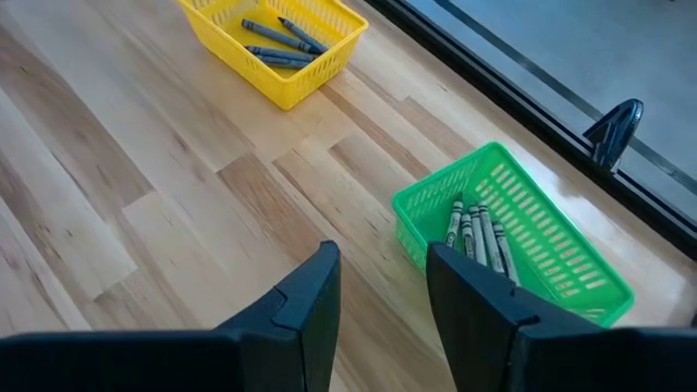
- Depth ordering question: the yellow bin at (277,44) in front of pixel (405,257) relative to the camera? Answer in JSON.
- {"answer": false}
- Pixel (50,246) and pixel (493,51): which of them is farther from the lens? Answer in JSON.
- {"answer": "pixel (493,51)"}
- Range to the green bin at (512,218) in inches? Answer in JSON.
- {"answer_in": 11.9}
